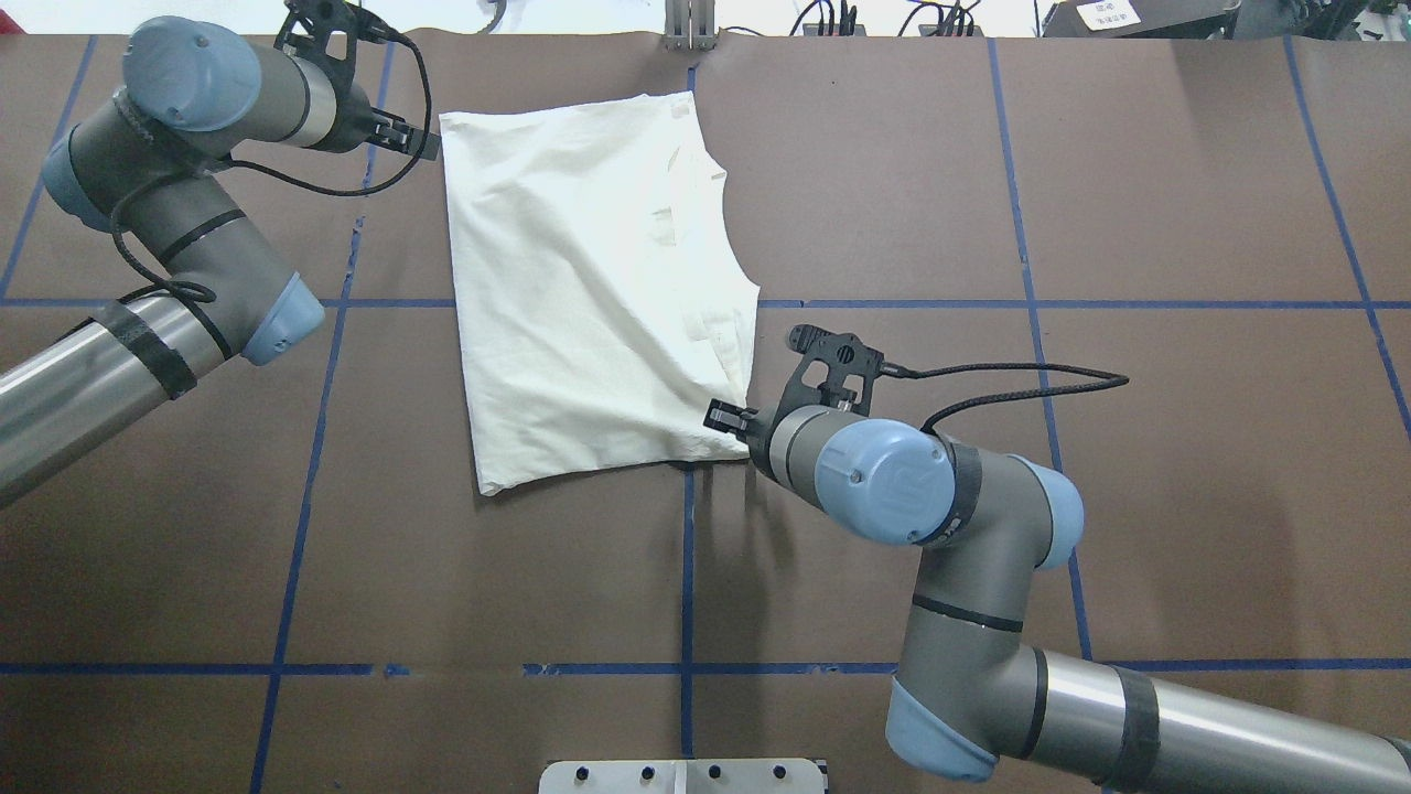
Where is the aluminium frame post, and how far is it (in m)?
(688, 24), 0.990 m
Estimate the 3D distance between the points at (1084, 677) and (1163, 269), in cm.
62.0
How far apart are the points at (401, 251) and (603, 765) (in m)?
0.62
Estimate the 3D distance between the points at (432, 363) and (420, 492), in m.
0.15
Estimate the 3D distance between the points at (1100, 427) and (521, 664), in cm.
66.5
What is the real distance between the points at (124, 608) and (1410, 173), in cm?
156.5
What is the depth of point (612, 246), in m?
0.91
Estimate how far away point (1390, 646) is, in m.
0.77
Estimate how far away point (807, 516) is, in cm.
81.3
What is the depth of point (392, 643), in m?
0.76
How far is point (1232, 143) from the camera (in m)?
0.98
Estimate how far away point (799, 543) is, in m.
0.80
